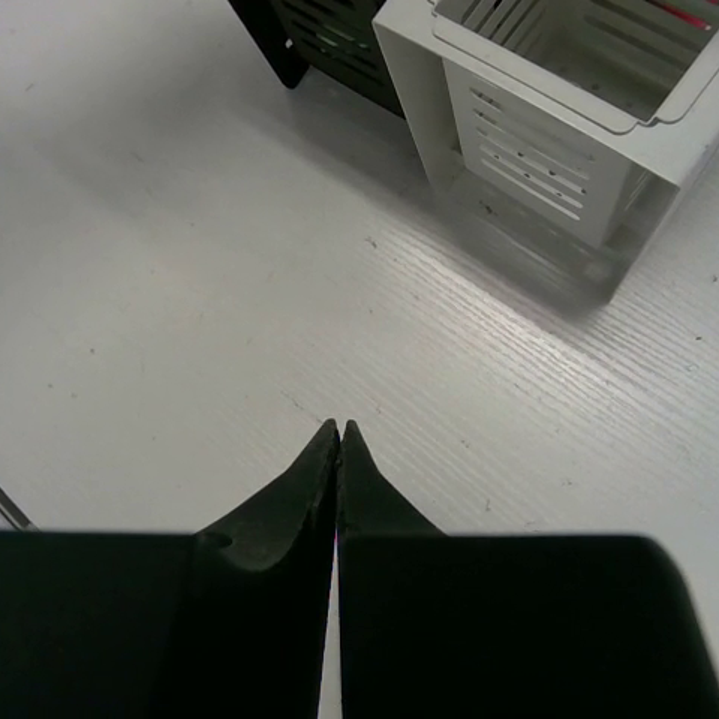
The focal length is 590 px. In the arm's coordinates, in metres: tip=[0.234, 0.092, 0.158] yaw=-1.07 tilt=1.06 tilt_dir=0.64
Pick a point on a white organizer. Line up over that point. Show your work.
White organizer: pixel (565, 119)
Where the gripper would land: (423, 447)
Error right in the image ≈ 0.060 m
Error up in the image ≈ 0.089 m
Image right, in the arm's axes = (cos(yaw), sin(yaw)) = (cos(-1.07), sin(-1.07)) = (0.480, -0.877)
Image up, in the arm's axes = (-sin(yaw), cos(yaw)) = (0.877, 0.480)
Move = error right × image right + error up × image up = 0.060 × (0.480, -0.877) + 0.089 × (0.877, 0.480) = (0.107, -0.010) m
Target = tip + move = (0.234, 0.092) + (0.107, -0.010) = (0.341, 0.082) m
Length of the move = √(0.107² + (-0.010)²) = 0.107 m
Lined up before the move (within 0.02 m)? 0.107 ≥ 0.02, so no
